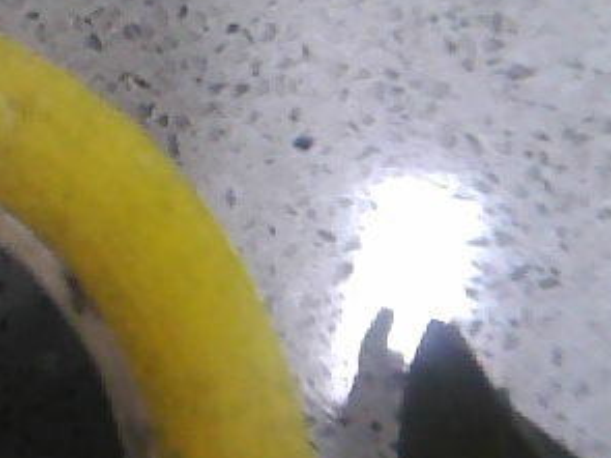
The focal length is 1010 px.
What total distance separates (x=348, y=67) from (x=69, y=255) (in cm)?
6.6

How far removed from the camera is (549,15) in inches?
6.00

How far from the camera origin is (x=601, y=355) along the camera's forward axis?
15.0 cm

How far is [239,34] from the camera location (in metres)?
0.148

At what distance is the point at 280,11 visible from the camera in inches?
5.87

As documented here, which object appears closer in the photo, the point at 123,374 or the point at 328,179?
the point at 123,374

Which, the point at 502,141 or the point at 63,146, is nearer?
the point at 63,146

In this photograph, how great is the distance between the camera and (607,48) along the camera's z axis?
15.3cm

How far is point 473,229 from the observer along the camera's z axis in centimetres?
14.9

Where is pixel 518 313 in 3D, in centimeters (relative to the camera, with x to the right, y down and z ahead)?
(3.0, 1.2, 14.9)

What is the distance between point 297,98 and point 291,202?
1.5 cm

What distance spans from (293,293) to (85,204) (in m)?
0.054

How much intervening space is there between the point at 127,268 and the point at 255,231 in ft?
0.167

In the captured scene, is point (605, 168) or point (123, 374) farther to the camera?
point (605, 168)

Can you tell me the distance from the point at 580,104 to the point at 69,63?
2.90 inches

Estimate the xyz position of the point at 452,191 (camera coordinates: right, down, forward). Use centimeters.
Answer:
(2.1, -0.5, 15.0)

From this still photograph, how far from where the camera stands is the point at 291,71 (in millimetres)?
149

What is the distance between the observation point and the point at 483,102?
0.151 meters

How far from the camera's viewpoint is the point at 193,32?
0.485 feet

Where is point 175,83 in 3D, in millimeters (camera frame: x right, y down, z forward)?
(-19, -21, 147)

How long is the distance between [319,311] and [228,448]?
0.171 feet
